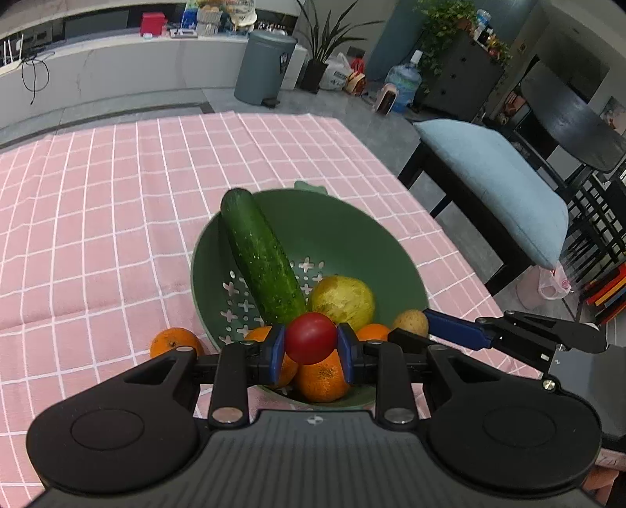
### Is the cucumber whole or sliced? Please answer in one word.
Whole

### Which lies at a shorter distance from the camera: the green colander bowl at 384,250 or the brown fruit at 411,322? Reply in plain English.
Out of the green colander bowl at 384,250 and the brown fruit at 411,322, closest to the camera is the brown fruit.

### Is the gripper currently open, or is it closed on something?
Closed on a round red object

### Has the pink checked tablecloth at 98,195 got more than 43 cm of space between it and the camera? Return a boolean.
false

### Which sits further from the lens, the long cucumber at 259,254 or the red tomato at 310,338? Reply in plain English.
As for the red tomato at 310,338 and the long cucumber at 259,254, the farther away is the long cucumber.

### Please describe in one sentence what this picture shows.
A black gripper is positioned over a green perforated bowl of produce on a table covered with a pink checked cloth, with a chair and other household items in the background.

